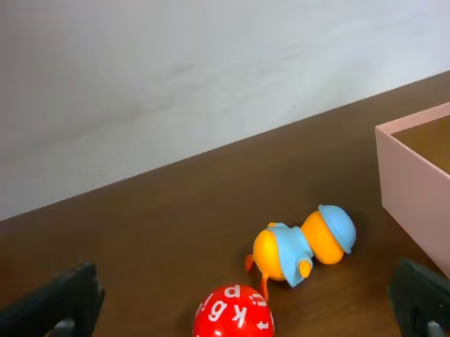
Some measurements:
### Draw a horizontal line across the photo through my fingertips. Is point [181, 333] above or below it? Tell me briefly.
In the photo, point [181, 333] is below the fingertips.

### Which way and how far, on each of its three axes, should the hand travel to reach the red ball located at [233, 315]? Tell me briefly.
0.4 in to the left, 4.5 in down and 3.0 in forward, gripper frame.

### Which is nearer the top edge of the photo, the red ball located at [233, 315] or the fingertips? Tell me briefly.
The fingertips are closer to the top edge than the red ball located at [233, 315].

